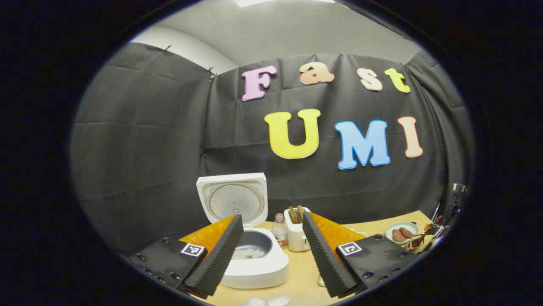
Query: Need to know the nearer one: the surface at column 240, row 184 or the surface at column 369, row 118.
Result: surface at column 240, row 184
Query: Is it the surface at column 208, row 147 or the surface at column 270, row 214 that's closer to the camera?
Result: surface at column 270, row 214
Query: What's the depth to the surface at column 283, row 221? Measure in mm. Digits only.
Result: 518
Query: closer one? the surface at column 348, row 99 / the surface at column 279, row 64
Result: surface at column 348, row 99
